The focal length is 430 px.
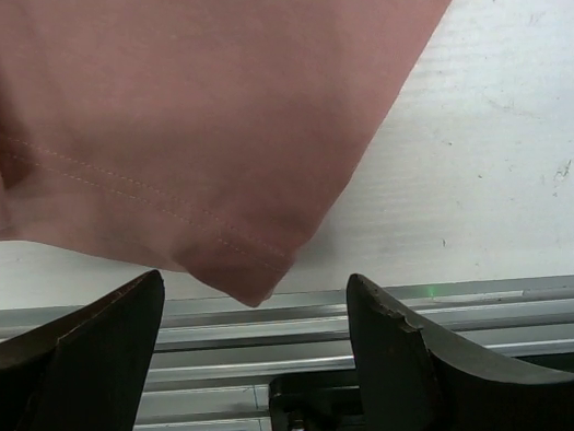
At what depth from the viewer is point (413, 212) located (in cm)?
15.5

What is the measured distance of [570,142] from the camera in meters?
0.144

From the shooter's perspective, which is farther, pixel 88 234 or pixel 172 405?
pixel 172 405

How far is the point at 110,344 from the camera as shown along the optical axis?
0.326 ft

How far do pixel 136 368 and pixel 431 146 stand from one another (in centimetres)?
11.4

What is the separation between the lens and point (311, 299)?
17.8 centimetres

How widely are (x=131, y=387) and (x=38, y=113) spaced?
3.35 inches

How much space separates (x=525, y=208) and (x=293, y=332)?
0.343 feet

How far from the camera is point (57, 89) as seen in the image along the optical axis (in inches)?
4.83

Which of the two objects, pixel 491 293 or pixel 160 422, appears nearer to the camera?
pixel 491 293

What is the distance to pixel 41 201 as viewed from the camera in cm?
14.2

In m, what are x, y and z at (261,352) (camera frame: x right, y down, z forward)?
(-0.012, 0.064, 0.195)

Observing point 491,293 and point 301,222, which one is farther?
point 491,293

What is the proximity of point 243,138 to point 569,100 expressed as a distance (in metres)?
0.101

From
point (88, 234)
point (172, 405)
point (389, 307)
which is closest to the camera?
point (389, 307)

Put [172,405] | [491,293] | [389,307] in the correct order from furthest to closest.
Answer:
[172,405], [491,293], [389,307]

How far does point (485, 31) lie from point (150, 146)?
103mm

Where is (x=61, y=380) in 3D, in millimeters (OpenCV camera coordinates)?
(-41, 30, 75)

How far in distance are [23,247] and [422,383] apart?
144 mm

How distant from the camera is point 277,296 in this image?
177 millimetres

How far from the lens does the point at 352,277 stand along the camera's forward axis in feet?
0.484

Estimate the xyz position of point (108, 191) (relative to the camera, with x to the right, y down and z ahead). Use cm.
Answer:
(-6.0, -0.8, 14.2)

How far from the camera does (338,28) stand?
4.72 inches
